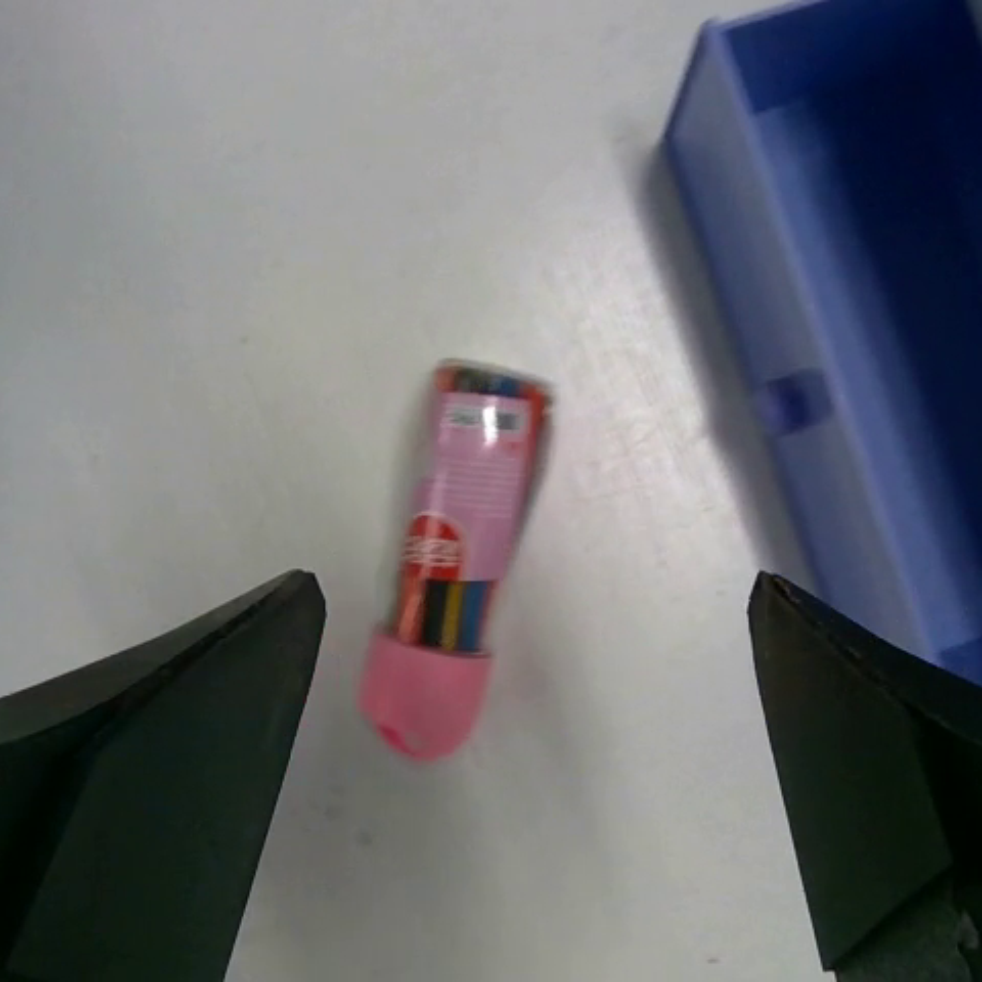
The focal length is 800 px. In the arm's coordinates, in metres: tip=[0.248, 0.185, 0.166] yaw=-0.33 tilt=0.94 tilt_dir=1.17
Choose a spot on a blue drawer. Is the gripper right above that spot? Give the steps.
Blue drawer: pixel (962, 481)
Where the gripper would land: (518, 568)
Offset right in the picture: about 0.172 m
Offset up in the picture: about 0.034 m
Picture right, in the arm's axes = (cos(yaw), sin(yaw)) = (cos(-0.33), sin(-0.33)) = (0.946, -0.324)
Picture up, in the arm's axes = (-sin(yaw), cos(yaw)) = (0.324, 0.946)
Move = offset right * picture right + offset up * picture up = 0.172 * (0.946, -0.324) + 0.034 * (0.324, 0.946) = (0.174, -0.024) m
New position = tip + move = (0.248, 0.185) + (0.174, -0.024) = (0.422, 0.161) m
Distance to move = sqrt(0.174^2 + (-0.024)^2) = 0.176 m
Lined up (within 0.02 m)? 0.176 >= 0.02, so no
